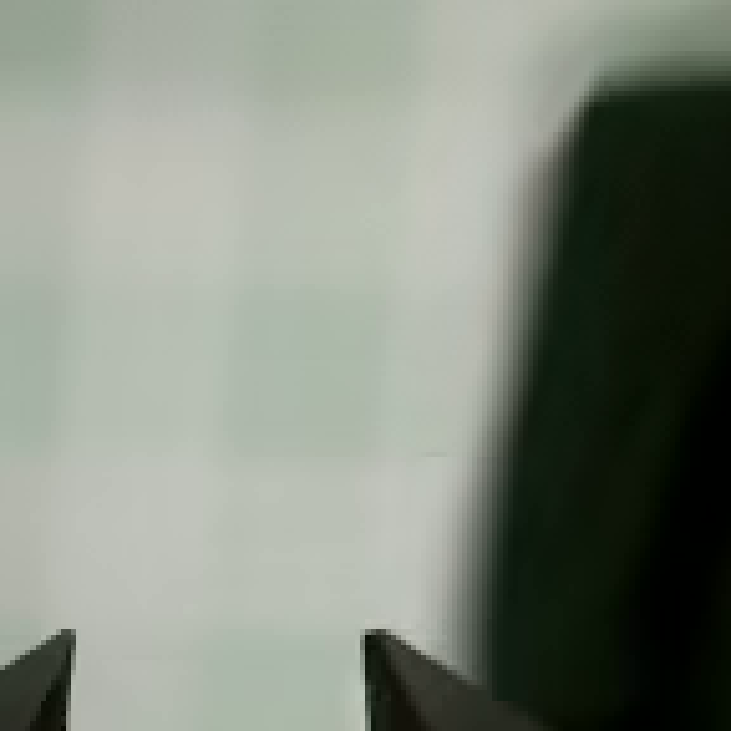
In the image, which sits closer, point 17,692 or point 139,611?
point 17,692

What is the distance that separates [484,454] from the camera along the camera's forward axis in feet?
0.97

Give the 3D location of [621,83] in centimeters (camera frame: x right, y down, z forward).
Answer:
(6.0, -6.7, 29.5)

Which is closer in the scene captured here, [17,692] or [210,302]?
[17,692]

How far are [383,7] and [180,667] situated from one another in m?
0.17

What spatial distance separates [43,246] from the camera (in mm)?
288

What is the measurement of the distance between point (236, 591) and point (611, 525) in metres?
0.10

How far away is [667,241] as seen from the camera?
296mm

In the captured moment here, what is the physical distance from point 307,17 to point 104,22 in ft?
0.16

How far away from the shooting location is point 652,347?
0.974 ft

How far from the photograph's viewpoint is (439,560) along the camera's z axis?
29.6 cm

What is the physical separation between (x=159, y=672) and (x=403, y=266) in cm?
12.1

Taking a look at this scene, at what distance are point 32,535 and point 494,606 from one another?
11.9 centimetres

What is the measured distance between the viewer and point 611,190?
295 mm

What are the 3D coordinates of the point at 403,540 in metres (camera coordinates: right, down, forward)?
(0.010, 0.044, 0.295)

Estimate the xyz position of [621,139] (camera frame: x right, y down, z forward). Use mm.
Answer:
(61, -54, 295)

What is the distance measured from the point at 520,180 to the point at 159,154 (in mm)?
88

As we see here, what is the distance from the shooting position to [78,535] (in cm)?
29.1

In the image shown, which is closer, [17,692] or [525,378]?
[17,692]

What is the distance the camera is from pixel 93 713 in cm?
29.2

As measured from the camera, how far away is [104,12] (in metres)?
0.28
